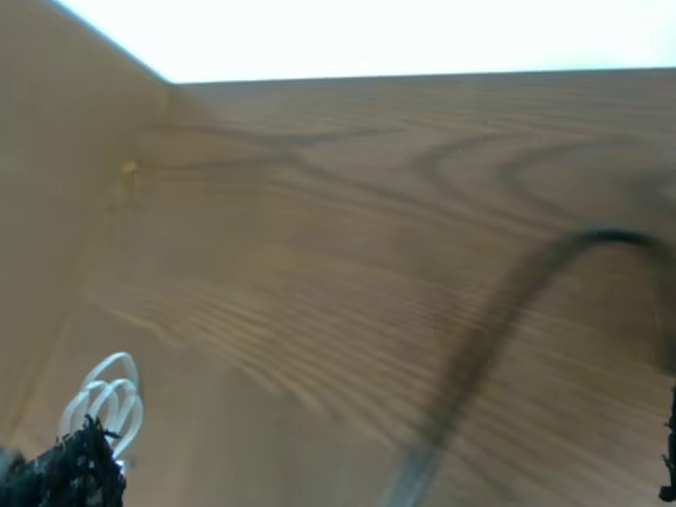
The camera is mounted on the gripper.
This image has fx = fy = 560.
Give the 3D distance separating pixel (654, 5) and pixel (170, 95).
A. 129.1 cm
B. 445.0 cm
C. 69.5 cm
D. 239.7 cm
C

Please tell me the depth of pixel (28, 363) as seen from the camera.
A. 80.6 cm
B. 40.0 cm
A

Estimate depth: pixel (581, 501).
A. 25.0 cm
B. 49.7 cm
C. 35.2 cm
C

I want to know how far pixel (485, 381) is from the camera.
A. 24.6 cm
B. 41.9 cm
B

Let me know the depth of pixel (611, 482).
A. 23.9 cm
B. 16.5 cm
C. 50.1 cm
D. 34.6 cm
D

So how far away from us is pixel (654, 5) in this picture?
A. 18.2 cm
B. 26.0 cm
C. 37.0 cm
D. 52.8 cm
C

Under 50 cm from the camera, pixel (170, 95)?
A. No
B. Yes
A

